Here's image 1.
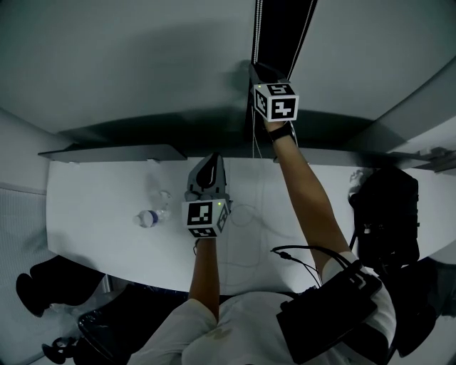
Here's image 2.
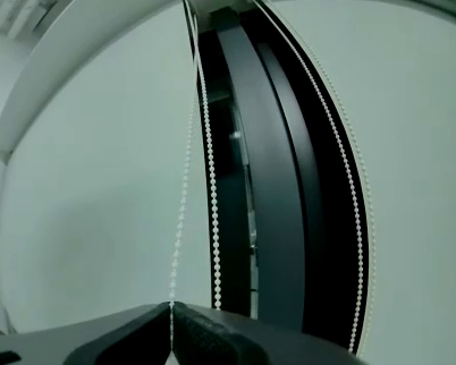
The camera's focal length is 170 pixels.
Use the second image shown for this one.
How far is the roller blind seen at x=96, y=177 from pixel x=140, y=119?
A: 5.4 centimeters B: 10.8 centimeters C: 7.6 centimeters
B
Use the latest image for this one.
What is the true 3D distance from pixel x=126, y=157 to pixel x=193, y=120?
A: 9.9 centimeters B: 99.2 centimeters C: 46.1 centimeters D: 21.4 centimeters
A
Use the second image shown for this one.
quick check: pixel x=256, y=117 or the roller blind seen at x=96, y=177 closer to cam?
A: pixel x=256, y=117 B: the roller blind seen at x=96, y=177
B
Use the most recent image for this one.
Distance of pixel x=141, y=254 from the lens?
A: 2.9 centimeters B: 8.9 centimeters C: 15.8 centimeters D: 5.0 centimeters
C
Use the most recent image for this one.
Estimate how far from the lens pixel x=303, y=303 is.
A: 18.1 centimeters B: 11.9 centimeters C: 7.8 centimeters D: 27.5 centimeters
A
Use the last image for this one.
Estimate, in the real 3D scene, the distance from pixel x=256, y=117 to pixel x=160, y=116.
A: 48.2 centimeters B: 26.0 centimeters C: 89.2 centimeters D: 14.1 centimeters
D
